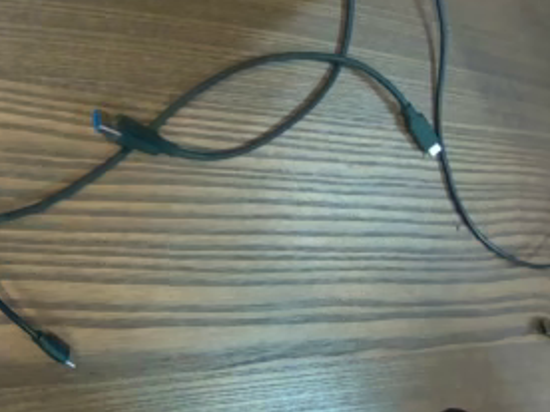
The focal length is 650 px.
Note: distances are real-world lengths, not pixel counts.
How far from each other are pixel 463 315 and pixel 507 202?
0.275ft

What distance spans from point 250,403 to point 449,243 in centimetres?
17.0

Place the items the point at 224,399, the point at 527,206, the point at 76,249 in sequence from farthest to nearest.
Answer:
the point at 527,206
the point at 224,399
the point at 76,249

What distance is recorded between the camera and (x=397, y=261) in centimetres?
42.3

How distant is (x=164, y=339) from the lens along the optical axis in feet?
1.11

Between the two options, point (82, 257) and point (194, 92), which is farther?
point (194, 92)

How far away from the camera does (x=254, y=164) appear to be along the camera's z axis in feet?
1.18

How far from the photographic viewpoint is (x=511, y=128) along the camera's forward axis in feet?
1.54

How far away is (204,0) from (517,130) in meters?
0.25

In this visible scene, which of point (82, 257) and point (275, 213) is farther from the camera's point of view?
point (275, 213)

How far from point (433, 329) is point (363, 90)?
0.17m

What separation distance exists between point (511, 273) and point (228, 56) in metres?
0.26

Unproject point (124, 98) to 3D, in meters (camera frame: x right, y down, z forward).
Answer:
(-0.076, -0.054, 0.317)

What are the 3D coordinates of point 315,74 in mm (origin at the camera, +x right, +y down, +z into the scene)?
(22, -75, 378)

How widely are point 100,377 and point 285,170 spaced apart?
0.15m

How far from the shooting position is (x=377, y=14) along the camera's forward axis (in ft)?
1.31

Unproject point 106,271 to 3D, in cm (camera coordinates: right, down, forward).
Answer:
(-8.6, 3.3, 31.9)

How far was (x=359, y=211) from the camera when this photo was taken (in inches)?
15.88

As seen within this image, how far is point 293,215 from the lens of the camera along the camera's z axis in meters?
0.38

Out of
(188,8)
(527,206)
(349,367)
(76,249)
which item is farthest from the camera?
(527,206)

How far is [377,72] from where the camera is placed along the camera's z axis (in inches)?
15.76

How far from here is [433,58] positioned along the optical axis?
1.397 ft

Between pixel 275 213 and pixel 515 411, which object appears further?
pixel 515 411
